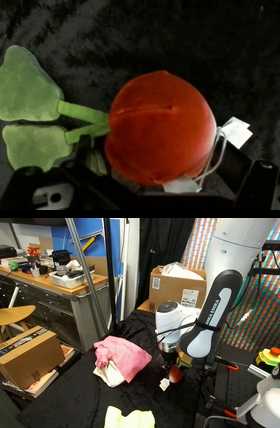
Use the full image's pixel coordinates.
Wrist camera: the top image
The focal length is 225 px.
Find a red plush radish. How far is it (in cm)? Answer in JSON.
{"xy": [160, 122], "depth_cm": 13.5}
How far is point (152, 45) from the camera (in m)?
0.190
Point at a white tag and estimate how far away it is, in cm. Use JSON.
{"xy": [237, 133], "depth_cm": 18.8}
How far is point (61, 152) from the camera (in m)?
0.198
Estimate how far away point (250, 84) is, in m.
0.185
